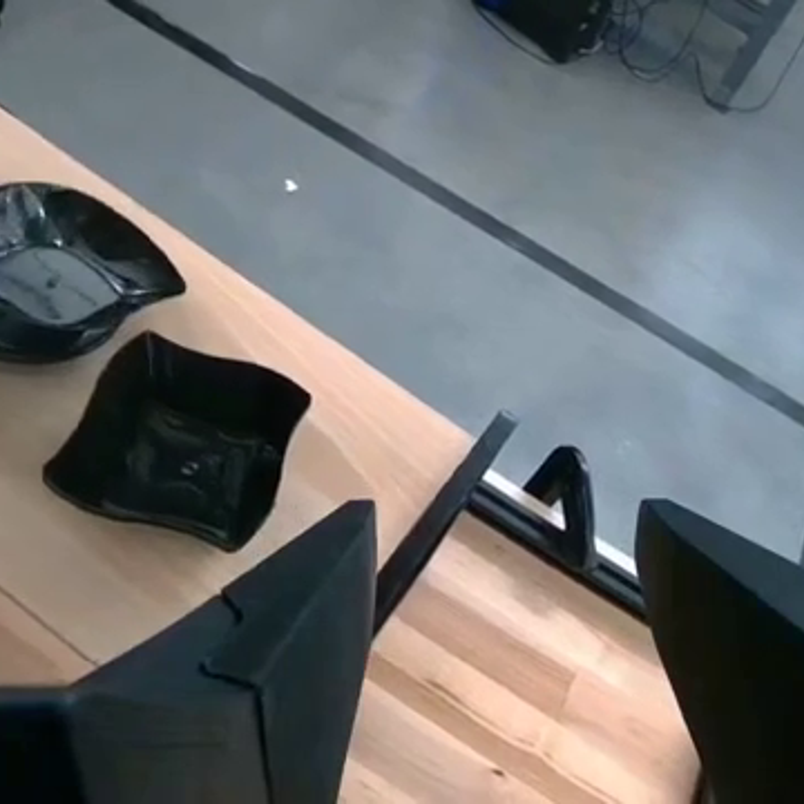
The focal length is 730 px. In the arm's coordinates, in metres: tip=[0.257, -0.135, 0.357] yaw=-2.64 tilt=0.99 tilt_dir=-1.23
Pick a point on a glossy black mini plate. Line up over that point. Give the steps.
Glossy black mini plate: at (170, 458)
Going straight down, the gripper lands at: (347, 766)
Gap right in the image ≈ -0.092 m
Gap up in the image ≈ 0.123 m
Image right, in the arm's axes = (cos(yaw), sin(yaw)) = (cos(-2.64), sin(-2.64)) = (-0.877, -0.481)
Image up, in the arm's axes = (-sin(yaw), cos(yaw)) = (0.481, -0.877)
Move = gap right × image right + gap up × image up = -0.092 × (-0.877, -0.481) + 0.123 × (0.481, -0.877) = (0.140, -0.064) m
New position = tip + move = (0.257, -0.135) + (0.140, -0.064) = (0.397, -0.199) m
Distance to move = √(0.140² + (-0.064)²) = 0.154 m
Lined up already (within 0.02 m)? 0.154 ≥ 0.02, so no
